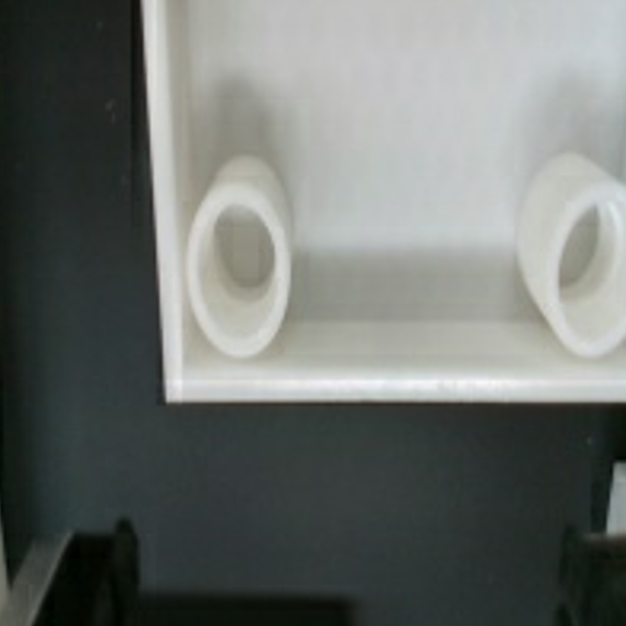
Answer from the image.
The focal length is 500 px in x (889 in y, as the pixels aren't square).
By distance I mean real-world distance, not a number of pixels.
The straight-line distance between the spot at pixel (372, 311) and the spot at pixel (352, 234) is 1.8 cm.
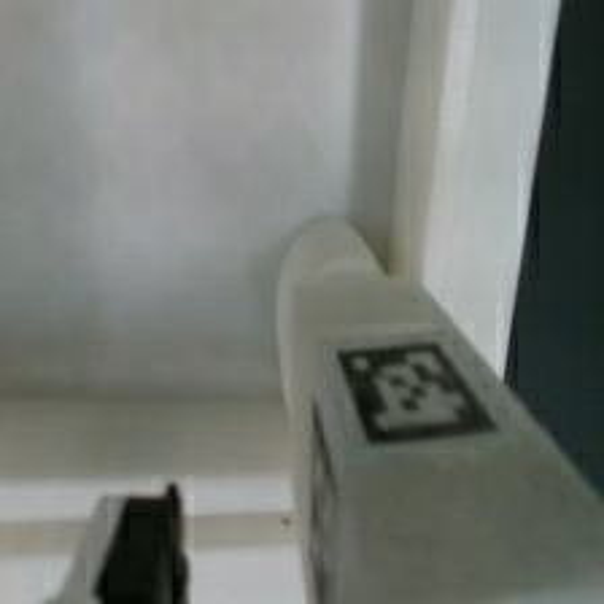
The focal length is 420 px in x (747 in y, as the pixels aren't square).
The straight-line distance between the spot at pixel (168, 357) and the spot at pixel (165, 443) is 1.8 cm.
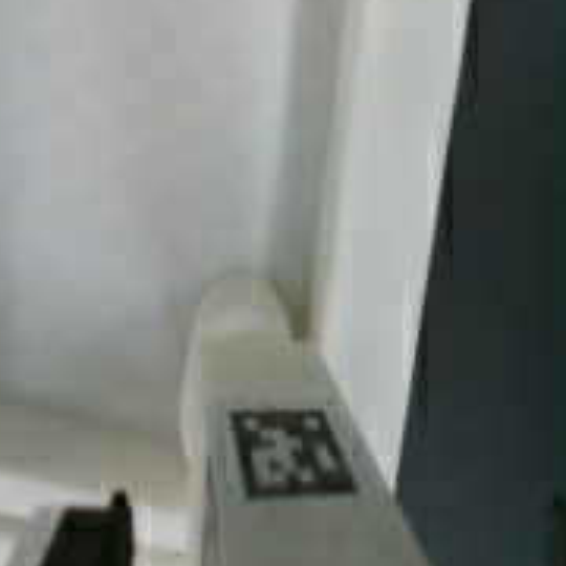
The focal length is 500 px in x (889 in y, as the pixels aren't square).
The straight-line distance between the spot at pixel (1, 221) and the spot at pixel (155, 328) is 4.5 cm.
